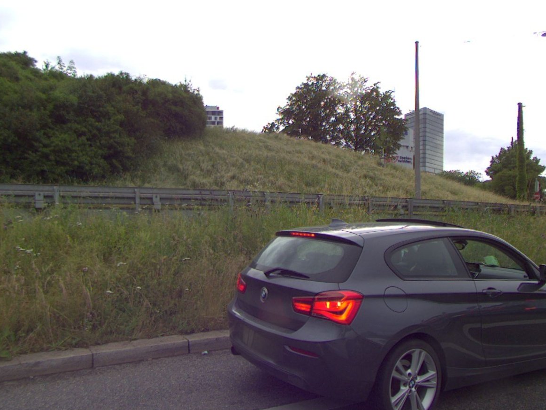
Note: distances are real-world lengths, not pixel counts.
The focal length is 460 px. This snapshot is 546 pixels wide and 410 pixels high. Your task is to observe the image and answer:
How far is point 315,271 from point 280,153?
101ft

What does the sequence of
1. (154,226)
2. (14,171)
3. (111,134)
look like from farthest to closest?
(111,134), (14,171), (154,226)

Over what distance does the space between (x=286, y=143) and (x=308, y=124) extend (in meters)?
15.8

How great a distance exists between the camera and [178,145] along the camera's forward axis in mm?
30170

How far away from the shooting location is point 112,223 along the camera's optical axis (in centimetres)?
765

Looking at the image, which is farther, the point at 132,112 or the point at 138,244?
the point at 132,112

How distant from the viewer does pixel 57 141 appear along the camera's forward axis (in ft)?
67.7

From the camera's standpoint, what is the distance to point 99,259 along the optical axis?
6.35m

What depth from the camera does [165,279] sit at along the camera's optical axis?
581 centimetres

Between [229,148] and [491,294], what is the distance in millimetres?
29378

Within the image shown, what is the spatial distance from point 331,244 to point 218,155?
91.2 ft

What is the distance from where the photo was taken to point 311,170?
32711 millimetres

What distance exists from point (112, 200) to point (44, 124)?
16.0 m

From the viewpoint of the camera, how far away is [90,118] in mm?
23192

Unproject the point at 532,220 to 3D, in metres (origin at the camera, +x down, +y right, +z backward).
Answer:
(0.35, 5.99, -11.19)

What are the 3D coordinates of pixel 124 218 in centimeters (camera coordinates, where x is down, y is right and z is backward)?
(23, -266, -808)

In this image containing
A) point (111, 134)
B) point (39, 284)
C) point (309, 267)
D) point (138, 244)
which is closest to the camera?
point (309, 267)

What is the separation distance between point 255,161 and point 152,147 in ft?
22.2

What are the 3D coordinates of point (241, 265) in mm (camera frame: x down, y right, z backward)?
(458, -252, -3597)

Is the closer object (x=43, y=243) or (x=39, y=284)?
(x=39, y=284)

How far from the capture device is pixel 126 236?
701 cm

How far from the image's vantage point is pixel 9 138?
20.5 metres

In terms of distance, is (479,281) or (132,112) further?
(132,112)
